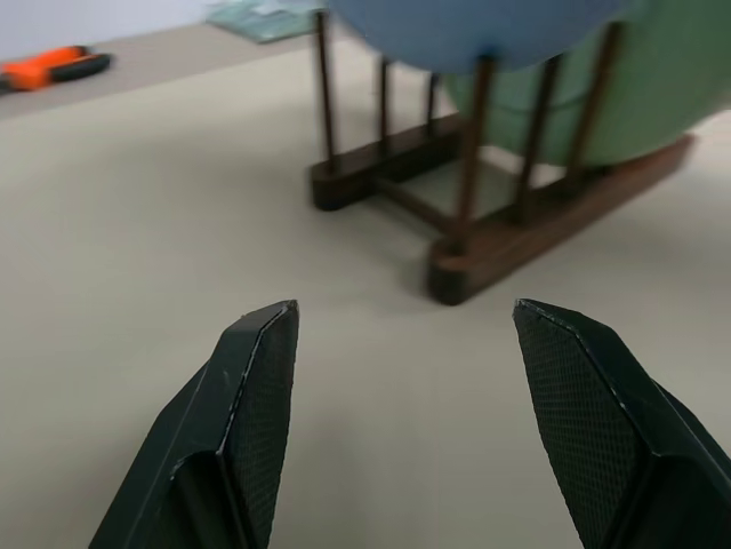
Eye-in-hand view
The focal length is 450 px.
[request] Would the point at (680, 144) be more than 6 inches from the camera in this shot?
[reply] Yes.
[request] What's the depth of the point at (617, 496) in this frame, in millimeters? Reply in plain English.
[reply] The camera is separated from the point at (617, 496) by 64 millimeters.
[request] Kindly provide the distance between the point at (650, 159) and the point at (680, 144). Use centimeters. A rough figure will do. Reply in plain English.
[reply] Straight-line distance, the point at (650, 159) to the point at (680, 144): 3 centimeters.
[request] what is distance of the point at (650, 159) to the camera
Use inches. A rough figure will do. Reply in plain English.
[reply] In this image, the depth of the point at (650, 159) is roughly 10 inches.
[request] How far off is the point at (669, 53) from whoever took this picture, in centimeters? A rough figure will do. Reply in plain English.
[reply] The camera sees the point at (669, 53) at a depth of 17 centimeters.
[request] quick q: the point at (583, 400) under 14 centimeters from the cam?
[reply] Yes.
